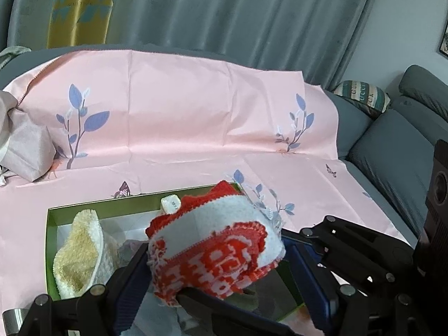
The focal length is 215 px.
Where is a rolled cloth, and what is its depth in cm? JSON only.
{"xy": [215, 249], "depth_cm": 8.7}
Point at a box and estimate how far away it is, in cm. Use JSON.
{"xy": [51, 242], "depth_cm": 17.2}
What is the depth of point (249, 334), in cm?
6.9
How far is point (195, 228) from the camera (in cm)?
9.2
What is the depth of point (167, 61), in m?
0.400
